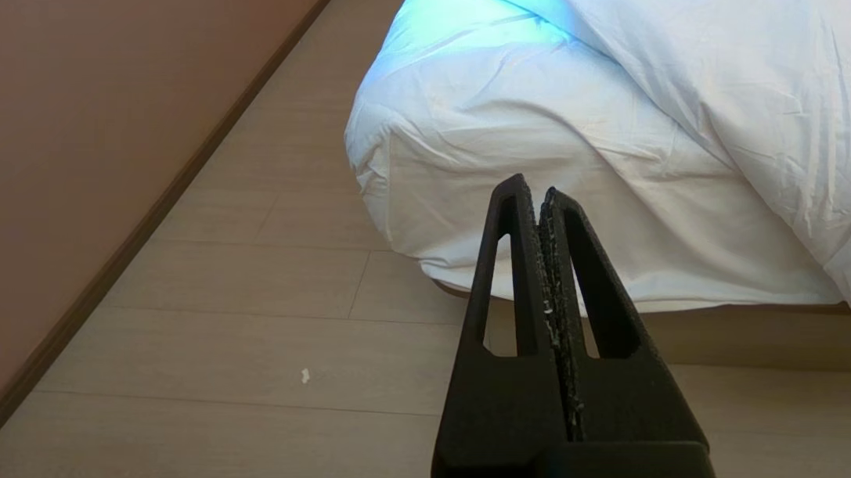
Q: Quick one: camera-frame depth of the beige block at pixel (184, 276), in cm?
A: 111.0
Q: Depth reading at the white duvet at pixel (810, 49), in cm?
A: 53.6
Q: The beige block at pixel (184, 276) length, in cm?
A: 52.8
